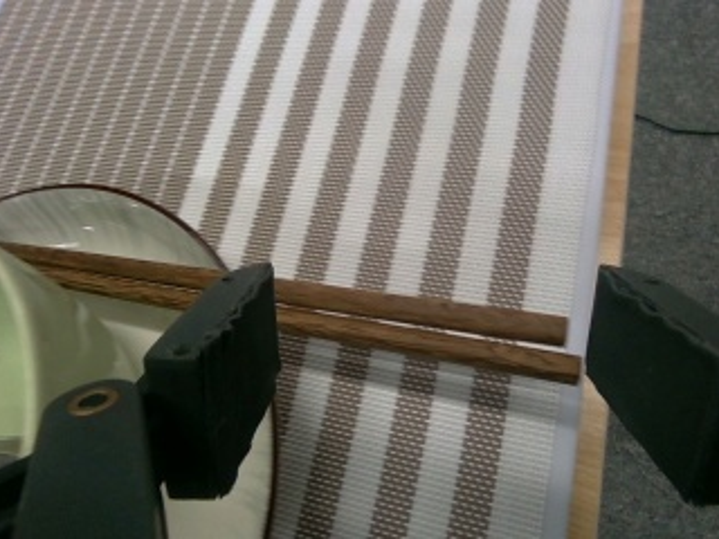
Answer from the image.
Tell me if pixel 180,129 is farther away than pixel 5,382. Yes
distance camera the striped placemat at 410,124 185mm
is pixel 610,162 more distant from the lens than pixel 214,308 Yes
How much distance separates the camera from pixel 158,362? 71mm
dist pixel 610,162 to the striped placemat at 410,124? 74mm
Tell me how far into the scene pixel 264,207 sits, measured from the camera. 190mm
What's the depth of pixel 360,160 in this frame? 186mm
